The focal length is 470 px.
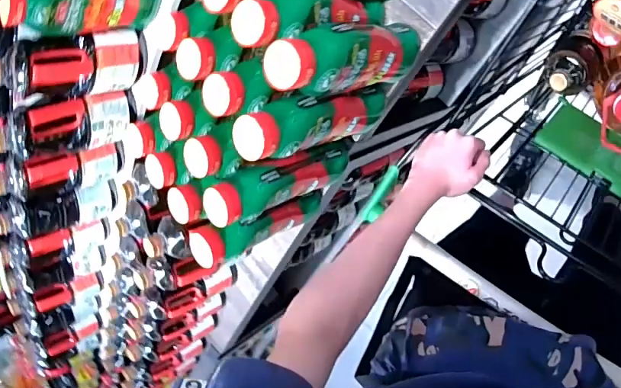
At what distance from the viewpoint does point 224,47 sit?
0.58m

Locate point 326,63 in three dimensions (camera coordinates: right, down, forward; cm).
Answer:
(1.4, -13.5, 47.8)

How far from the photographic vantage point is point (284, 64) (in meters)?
0.47

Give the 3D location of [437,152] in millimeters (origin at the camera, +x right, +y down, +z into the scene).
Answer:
(164, -53, 591)

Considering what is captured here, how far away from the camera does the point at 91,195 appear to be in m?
0.81

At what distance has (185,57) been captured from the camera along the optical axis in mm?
571

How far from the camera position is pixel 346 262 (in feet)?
1.57

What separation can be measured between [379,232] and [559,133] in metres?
0.39

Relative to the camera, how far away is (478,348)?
51.0cm

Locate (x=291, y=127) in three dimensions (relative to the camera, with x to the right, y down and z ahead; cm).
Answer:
(-2.2, -7.5, 53.7)

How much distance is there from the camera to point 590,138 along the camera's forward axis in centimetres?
67.5

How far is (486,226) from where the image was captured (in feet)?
2.98

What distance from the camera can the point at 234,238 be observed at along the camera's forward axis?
2.267 ft
